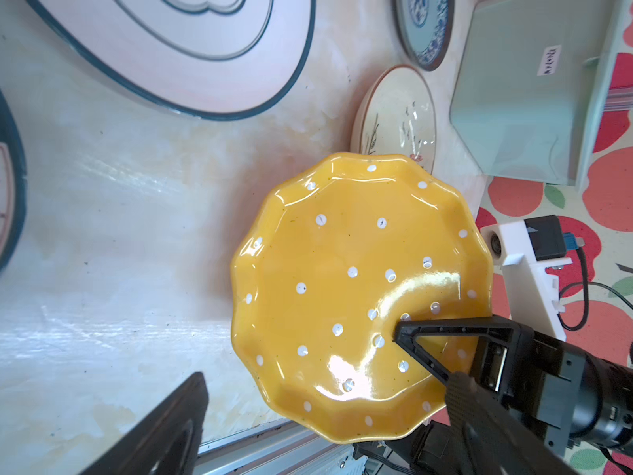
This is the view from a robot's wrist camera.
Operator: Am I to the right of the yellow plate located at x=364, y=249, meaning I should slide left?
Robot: Nope.
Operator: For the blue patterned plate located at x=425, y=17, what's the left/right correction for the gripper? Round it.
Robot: 13 cm right.
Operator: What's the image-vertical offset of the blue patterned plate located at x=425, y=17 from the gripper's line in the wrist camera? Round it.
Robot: 17 cm up.
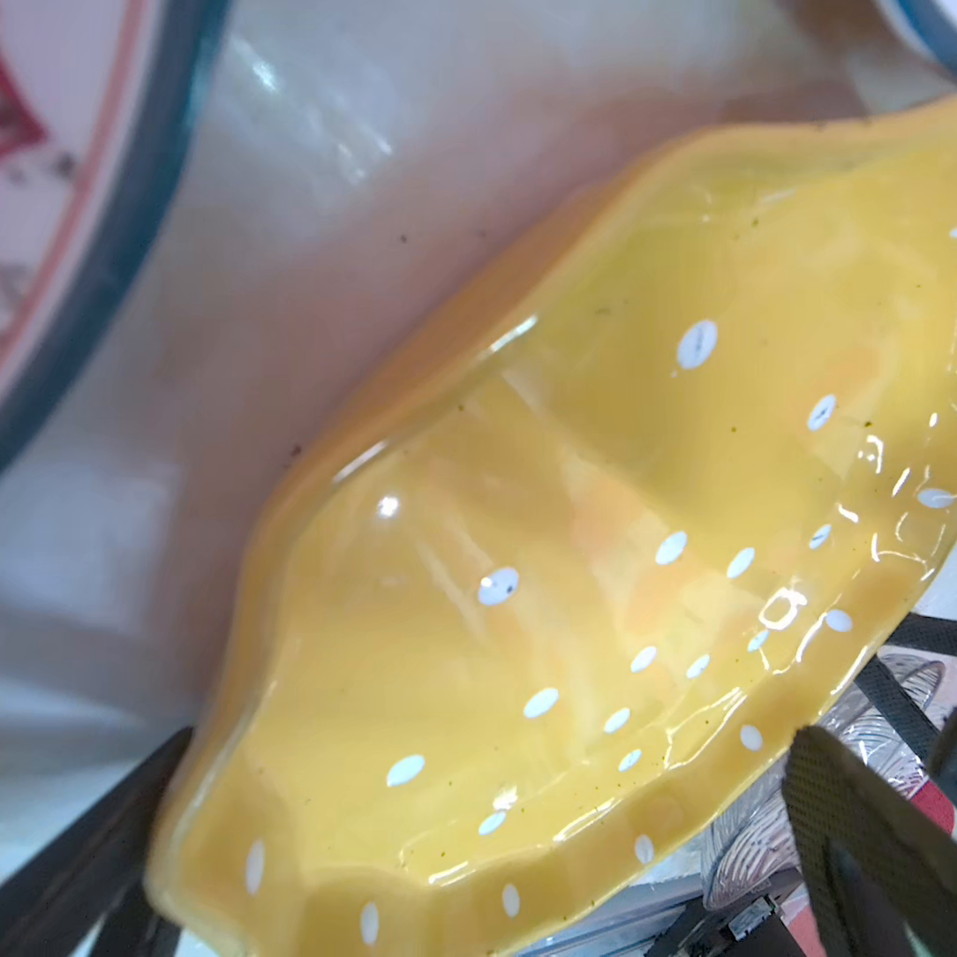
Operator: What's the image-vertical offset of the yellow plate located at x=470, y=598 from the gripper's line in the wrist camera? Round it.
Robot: 2 cm up.
